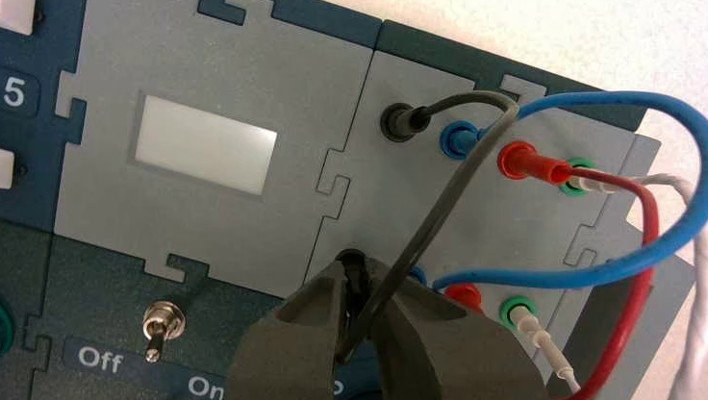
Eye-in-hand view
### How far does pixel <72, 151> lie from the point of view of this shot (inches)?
About 5.6 in.

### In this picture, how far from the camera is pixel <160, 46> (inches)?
Pixel <160, 46> sits about 5.4 in away.

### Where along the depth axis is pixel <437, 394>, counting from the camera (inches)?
About 2.8 in.

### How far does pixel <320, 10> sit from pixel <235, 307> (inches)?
They're about 4.5 in apart.

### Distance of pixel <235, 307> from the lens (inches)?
It's roughly 6.3 in from the lens.

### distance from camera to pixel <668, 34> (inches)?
5.9 in, roughly.

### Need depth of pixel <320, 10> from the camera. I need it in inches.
It's roughly 5.4 in from the lens.

